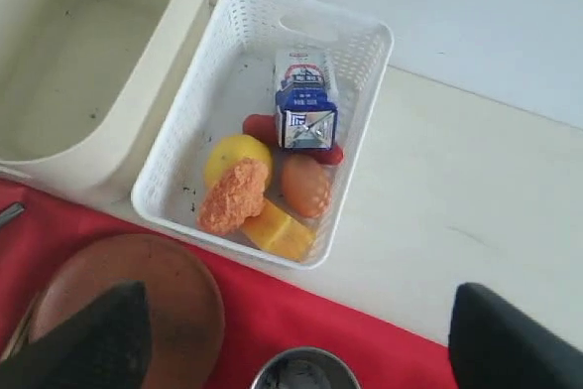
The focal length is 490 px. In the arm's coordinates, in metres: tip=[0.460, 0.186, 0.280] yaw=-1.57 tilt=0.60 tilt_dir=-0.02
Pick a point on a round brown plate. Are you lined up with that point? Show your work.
Round brown plate: at (184, 299)
Where the gripper would land if lowered vertically: (286, 307)
Offset right in the image ≈ -0.083 m
Offset up in the image ≈ 0.006 m
Image right, in the arm's axes = (cos(yaw), sin(yaw)) = (cos(-1.57), sin(-1.57)) = (0.001, -1.000)
Image up, in the arm's axes = (-sin(yaw), cos(yaw)) = (1.000, 0.001)
Move = offset right * image right + offset up * image up = -0.083 * (0.001, -1.000) + 0.006 * (1.000, 0.001) = (0.006, 0.083) m
Goal = tip + move = (0.460, 0.186) + (0.006, 0.083) = (0.466, 0.269) m
Distance to move = sqrt(0.006^2 + 0.083^2) = 0.083 m
Lined up (within 0.02 m)? 0.083 >= 0.02, so no
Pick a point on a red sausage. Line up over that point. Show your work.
Red sausage: at (259, 126)
Where the gripper would land if lowered vertically: (286, 307)
Offset right in the image ≈ -0.027 m
Offset up in the image ≈ 0.153 m
Image right, in the arm's axes = (cos(yaw), sin(yaw)) = (cos(-1.57), sin(-1.57)) = (0.001, -1.000)
Image up, in the arm's axes = (-sin(yaw), cos(yaw)) = (1.000, 0.001)
Move = offset right * image right + offset up * image up = -0.027 * (0.001, -1.000) + 0.153 * (1.000, 0.001) = (0.153, 0.027) m
Goal = tip + move = (0.460, 0.186) + (0.153, 0.027) = (0.613, 0.213) m
Distance to move = sqrt(0.153^2 + 0.027^2) = 0.155 m
Lined up to begin with (within 0.02 m)? 0.155 >= 0.02, so no
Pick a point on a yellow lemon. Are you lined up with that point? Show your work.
Yellow lemon: at (233, 148)
Where the gripper would land if lowered vertically: (286, 307)
Offset right in the image ≈ -0.046 m
Offset up in the image ≈ 0.123 m
Image right, in the arm's axes = (cos(yaw), sin(yaw)) = (cos(-1.57), sin(-1.57)) = (0.001, -1.000)
Image up, in the arm's axes = (-sin(yaw), cos(yaw)) = (1.000, 0.001)
Move = offset right * image right + offset up * image up = -0.046 * (0.001, -1.000) + 0.123 * (1.000, 0.001) = (0.123, 0.046) m
Goal = tip + move = (0.460, 0.186) + (0.123, 0.046) = (0.583, 0.232) m
Distance to move = sqrt(0.123^2 + 0.046^2) = 0.131 m
Lined up (within 0.02 m)? 0.131 >= 0.02, so no
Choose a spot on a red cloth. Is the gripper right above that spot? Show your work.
Red cloth: at (403, 371)
Where the gripper would land if lowered vertically: (286, 307)
Offset right in the image ≈ 0.091 m
Offset up in the image ≈ -0.047 m
Image right, in the arm's axes = (cos(yaw), sin(yaw)) = (cos(-1.57), sin(-1.57)) = (0.001, -1.000)
Image up, in the arm's axes = (-sin(yaw), cos(yaw)) = (1.000, 0.001)
Move = offset right * image right + offset up * image up = 0.091 * (0.001, -1.000) + (-0.047) * (1.000, 0.001) = (-0.047, -0.091) m
Goal = tip + move = (0.460, 0.186) + (-0.047, -0.091) = (0.413, 0.095) m
Distance to move = sqrt((-0.047)^2 + (-0.091)^2) = 0.102 m
Lined up (within 0.02 m)? 0.102 >= 0.02, so no
